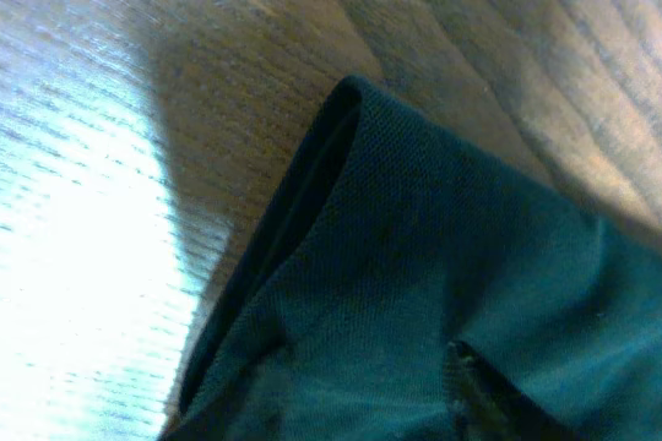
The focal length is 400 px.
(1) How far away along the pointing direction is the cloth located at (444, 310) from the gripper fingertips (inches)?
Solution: 1.2 inches
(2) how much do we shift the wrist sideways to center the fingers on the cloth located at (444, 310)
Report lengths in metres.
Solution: Right 0.025 metres
